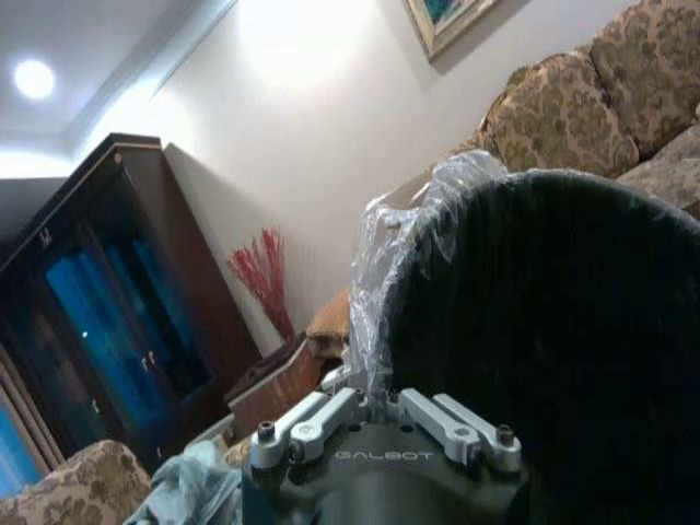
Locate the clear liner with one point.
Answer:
[411, 230]

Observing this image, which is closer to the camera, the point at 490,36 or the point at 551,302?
the point at 551,302

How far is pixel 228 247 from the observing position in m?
2.594

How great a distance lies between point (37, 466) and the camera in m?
2.601

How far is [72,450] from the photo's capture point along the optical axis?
8.562ft

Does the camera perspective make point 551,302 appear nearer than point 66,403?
Yes

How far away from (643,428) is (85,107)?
3.313m

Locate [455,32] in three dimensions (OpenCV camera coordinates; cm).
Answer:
(60.0, -103.2, 210.3)

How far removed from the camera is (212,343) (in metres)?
2.323

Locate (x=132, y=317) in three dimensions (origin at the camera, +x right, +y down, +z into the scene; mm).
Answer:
(-1477, 266, 2365)

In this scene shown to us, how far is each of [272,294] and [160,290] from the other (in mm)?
717

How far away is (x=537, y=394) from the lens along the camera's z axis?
26.1 cm

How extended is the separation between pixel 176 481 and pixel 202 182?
1.829 meters

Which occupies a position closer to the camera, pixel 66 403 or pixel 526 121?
pixel 526 121

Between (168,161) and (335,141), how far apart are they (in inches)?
48.96

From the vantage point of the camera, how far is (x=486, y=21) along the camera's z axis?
208.5cm

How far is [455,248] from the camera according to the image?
226 millimetres

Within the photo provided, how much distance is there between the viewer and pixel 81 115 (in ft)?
8.546
